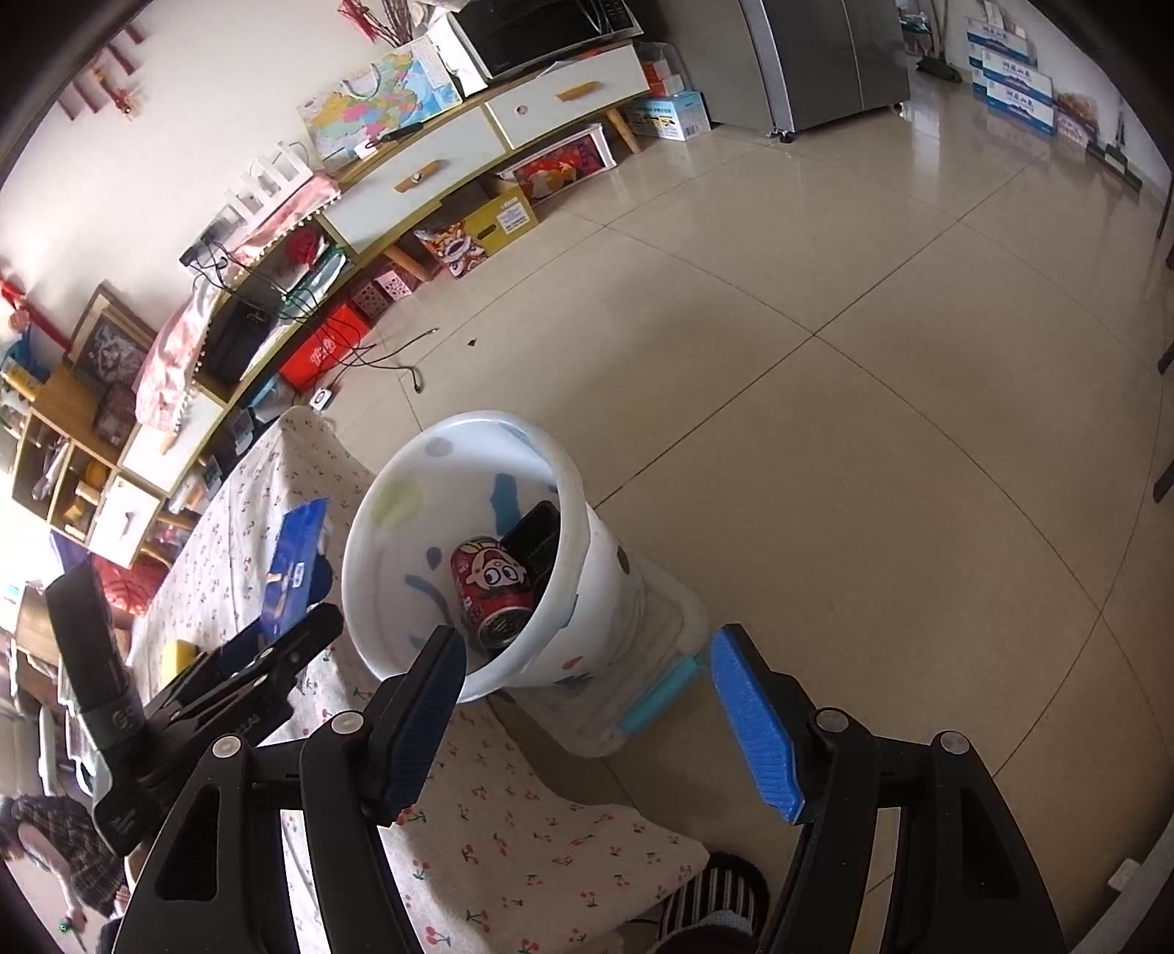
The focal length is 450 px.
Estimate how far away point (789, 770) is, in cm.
6.3
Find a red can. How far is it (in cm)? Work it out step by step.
Position in the image: (495, 588)
Edge pixels: (462, 604), (529, 580)
Size in pixels = √((529 - 462)² + (604 - 580)²) = 71 px
Actual size ≈ 5.5 cm
Distance from the camera = focal length × actual size / size in pixels = 450 × 5.5 / 71 = 34.9 cm
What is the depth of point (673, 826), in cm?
40.1
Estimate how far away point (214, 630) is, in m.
0.32
